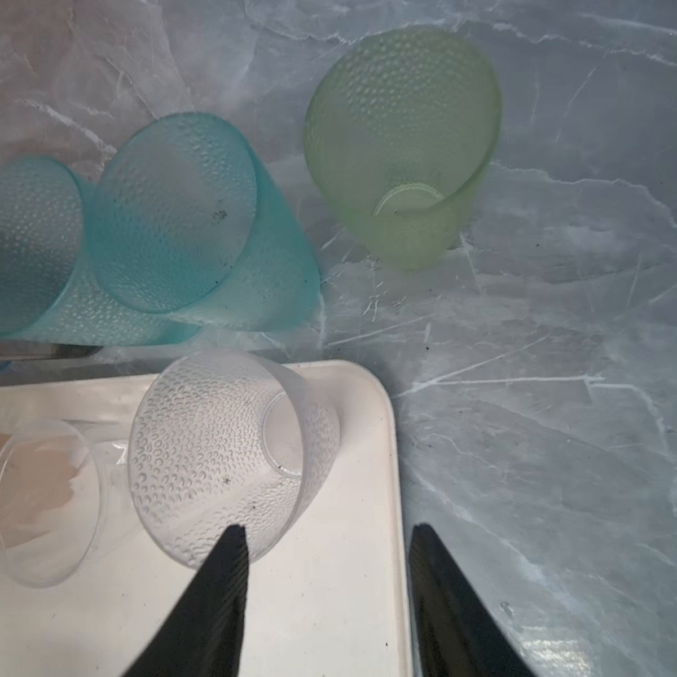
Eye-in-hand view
How far ahead of the fingertips, along the approach axis, is the tray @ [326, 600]? Tell me briefly. 0.067 metres along the approach axis.
Determine the lateral and vertical displacement of the end effector required to align it with the tray in the tool frame. Tell me briefly. 0.003 metres to the left and 0.142 metres down.
How far off are the gripper fingertips from the frosted tumbler @ [387, 198]? Tell me briefly. approx 0.203 metres
